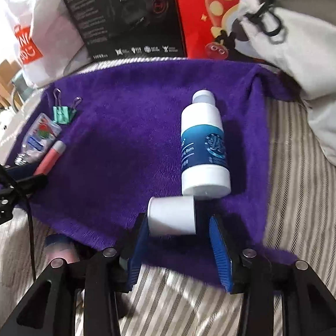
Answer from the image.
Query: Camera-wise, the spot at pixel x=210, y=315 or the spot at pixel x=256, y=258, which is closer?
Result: the spot at pixel x=256, y=258
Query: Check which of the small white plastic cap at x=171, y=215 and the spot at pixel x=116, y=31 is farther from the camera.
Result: the spot at pixel x=116, y=31
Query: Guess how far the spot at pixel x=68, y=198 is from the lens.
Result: 174 mm
